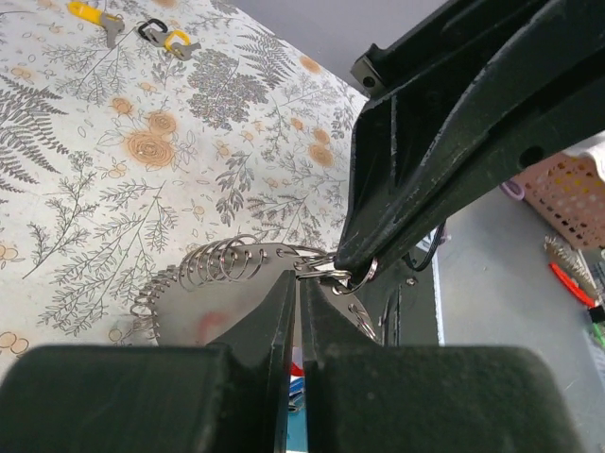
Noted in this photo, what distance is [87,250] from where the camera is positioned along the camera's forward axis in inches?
10.48

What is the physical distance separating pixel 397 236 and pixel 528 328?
1.619 feet

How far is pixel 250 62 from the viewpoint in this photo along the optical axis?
20.35 inches

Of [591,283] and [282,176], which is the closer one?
[282,176]

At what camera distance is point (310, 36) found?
644mm

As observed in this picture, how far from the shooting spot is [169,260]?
29.6cm

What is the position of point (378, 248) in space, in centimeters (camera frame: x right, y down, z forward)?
(2.8, 0.7, 13.9)

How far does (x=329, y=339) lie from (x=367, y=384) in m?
0.050

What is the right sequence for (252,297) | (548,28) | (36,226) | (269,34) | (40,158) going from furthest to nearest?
(269,34) > (40,158) > (36,226) > (252,297) > (548,28)

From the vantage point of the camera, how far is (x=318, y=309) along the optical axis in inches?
3.98

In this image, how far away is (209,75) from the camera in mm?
451

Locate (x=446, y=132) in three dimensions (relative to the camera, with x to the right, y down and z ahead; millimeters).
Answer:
(49, -34, 127)

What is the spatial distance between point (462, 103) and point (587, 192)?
2.525ft

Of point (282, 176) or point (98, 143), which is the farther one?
point (282, 176)

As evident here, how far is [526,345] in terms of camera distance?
0.493 meters

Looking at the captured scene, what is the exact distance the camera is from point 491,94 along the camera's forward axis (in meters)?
0.122

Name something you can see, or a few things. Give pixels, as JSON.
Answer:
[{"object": "small split ring", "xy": [358, 274]}, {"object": "ring chain", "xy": [222, 265]}]
